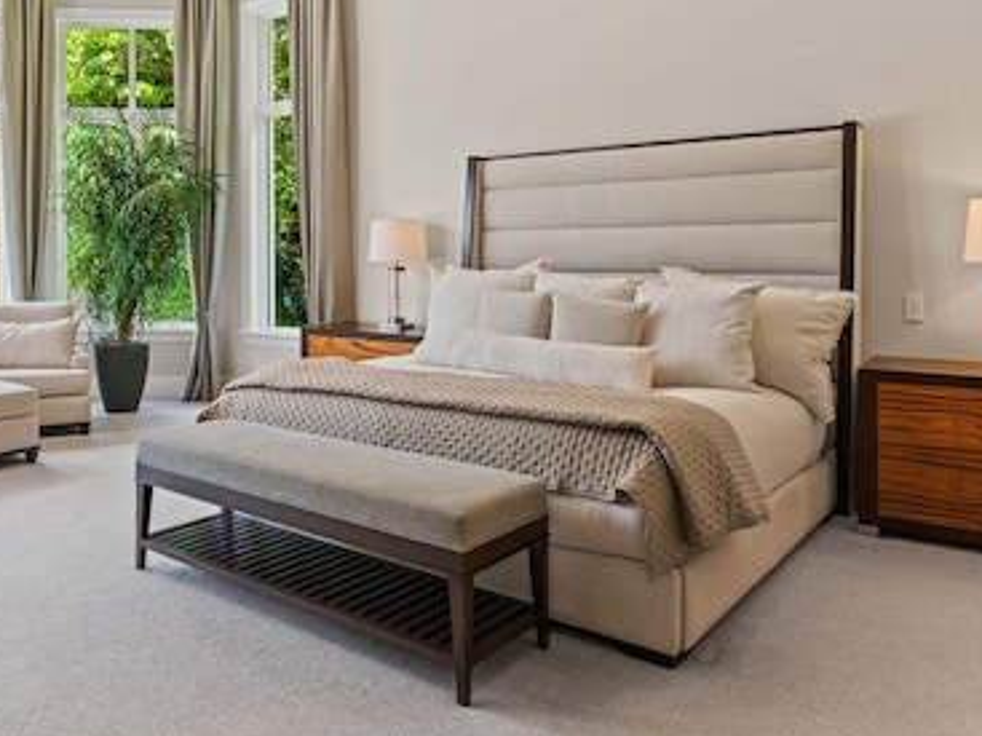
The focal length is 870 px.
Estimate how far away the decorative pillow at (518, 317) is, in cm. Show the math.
Opposite edges: (478, 308), (551, 315)
Real size: about 33.5 cm
Apparent size = sqrt((551 - 478)^2 + (315 - 308)^2) = 73 px
Depth = focal length * real size / apparent size = 870 * 33.5 / 73 = 399.2 cm
